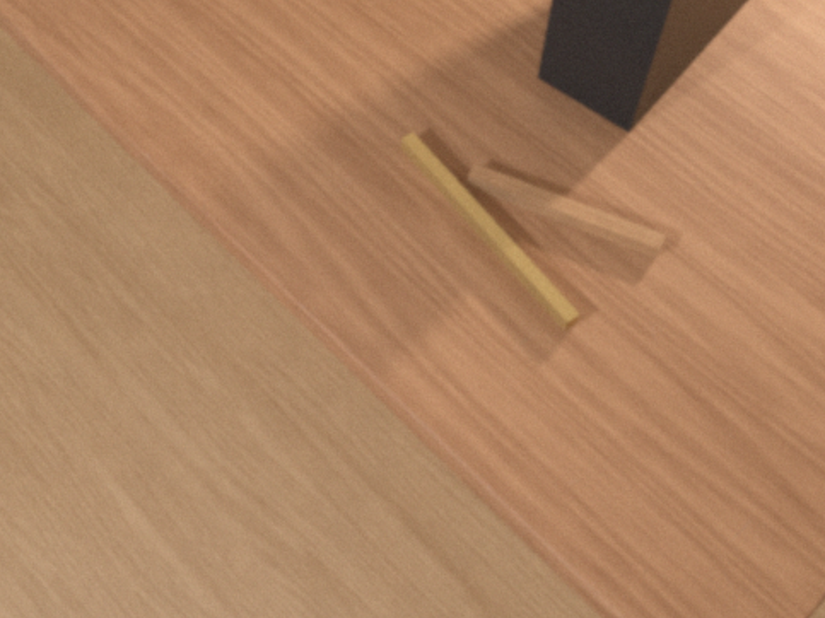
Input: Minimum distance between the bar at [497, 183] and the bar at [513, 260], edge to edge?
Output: 9 millimetres
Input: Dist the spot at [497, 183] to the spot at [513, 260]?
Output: 66 millimetres
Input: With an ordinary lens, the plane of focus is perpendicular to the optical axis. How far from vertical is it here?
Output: 62 degrees
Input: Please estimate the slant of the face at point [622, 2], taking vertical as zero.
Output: 0 degrees
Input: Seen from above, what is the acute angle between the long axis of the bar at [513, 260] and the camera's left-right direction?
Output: 54 degrees
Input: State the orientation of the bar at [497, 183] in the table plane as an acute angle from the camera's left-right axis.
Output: 25 degrees
